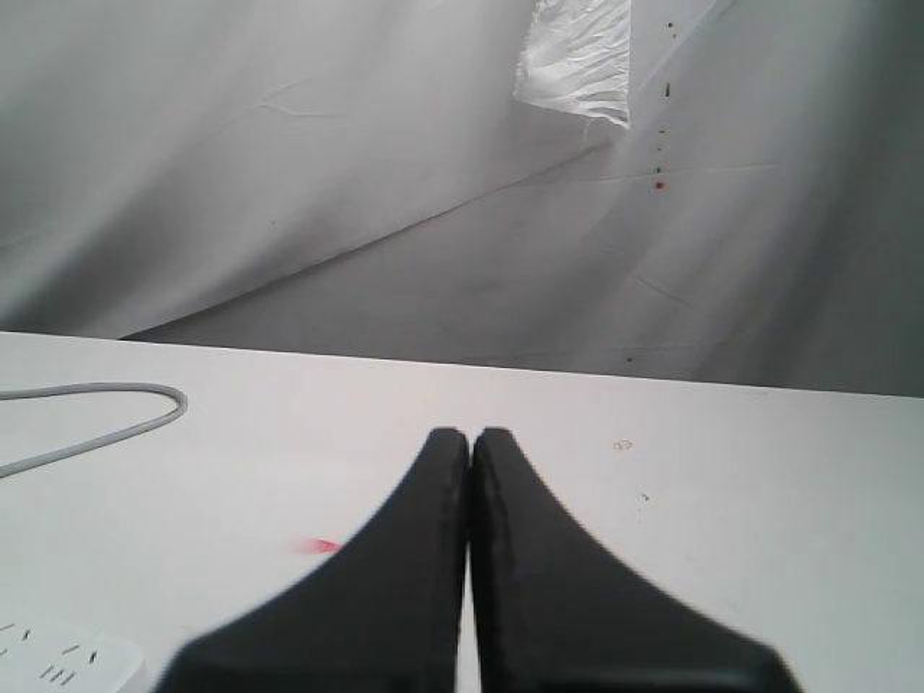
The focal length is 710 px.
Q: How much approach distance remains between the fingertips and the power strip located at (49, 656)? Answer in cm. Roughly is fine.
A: 16 cm.
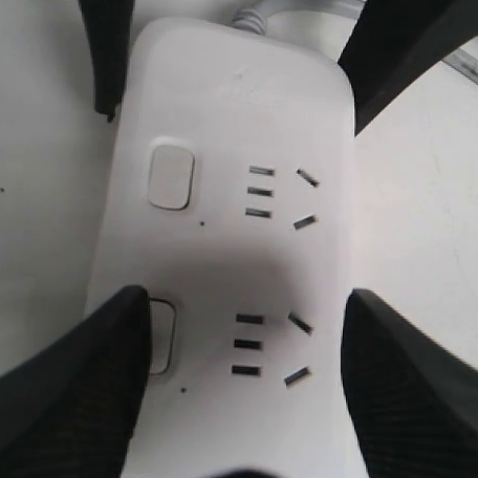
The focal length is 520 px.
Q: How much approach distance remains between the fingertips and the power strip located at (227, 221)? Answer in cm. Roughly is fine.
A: 3 cm.
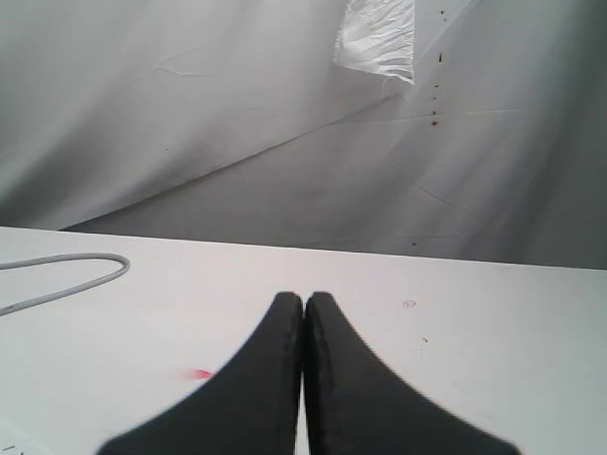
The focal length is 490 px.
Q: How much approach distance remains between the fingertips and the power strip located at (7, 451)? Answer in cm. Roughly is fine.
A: 16 cm.
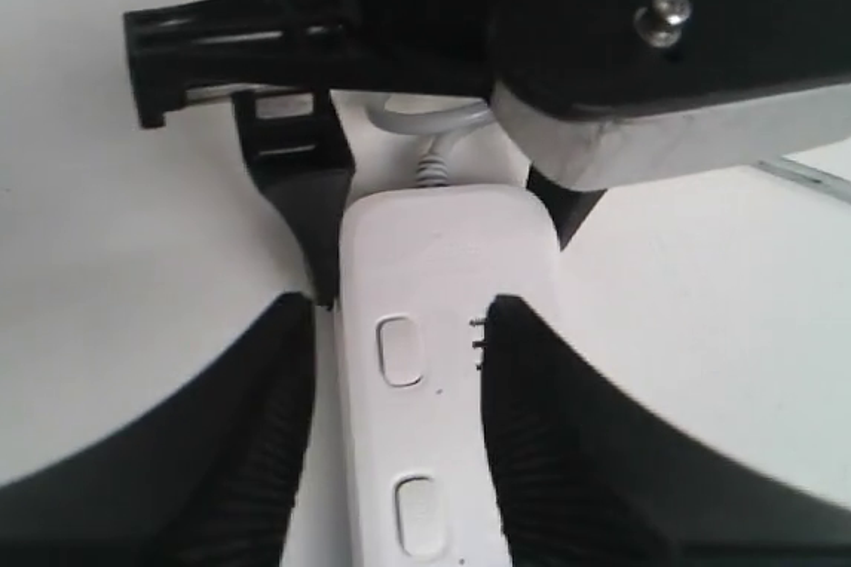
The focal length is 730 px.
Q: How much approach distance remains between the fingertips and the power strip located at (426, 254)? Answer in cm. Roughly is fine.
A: 10 cm.
